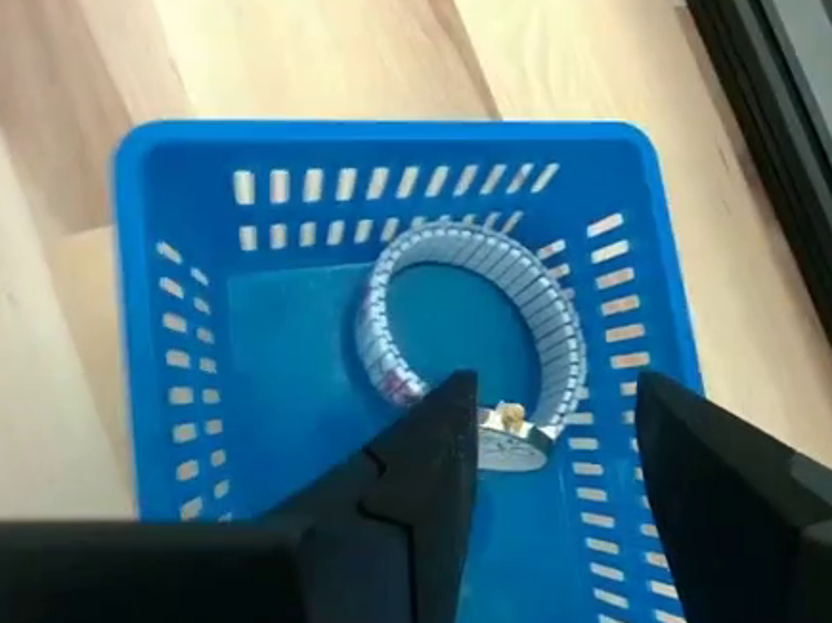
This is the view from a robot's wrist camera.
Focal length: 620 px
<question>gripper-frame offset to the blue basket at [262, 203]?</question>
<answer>left by 6.3 centimetres / up by 2.6 centimetres / forward by 4.0 centimetres</answer>
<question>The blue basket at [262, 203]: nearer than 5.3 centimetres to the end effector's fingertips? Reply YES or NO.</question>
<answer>NO</answer>
